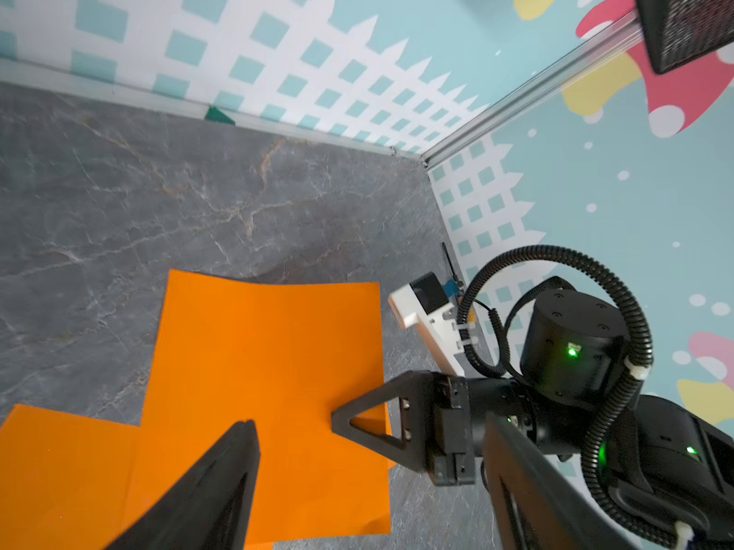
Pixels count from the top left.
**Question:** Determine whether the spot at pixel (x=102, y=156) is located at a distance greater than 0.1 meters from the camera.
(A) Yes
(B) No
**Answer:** A

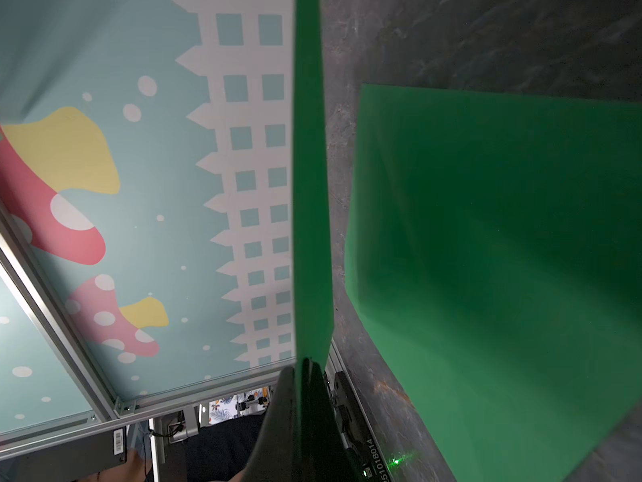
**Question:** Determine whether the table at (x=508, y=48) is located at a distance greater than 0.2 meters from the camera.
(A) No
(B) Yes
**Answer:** A

